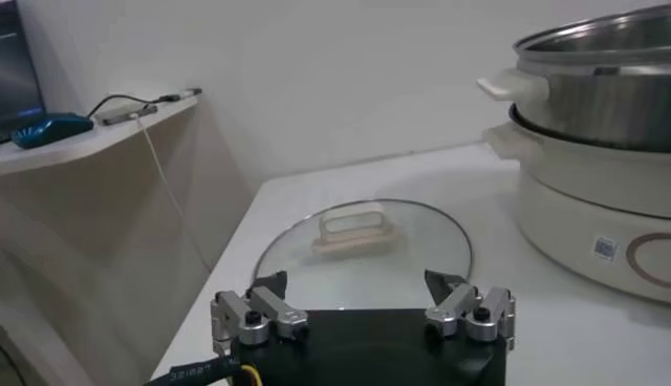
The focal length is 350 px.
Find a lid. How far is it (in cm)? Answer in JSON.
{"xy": [354, 255], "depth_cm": 45.9}
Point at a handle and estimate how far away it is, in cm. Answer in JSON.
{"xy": [516, 86], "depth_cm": 31.4}
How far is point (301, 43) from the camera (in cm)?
66.8
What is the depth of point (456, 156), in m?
0.69
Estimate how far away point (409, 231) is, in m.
0.48
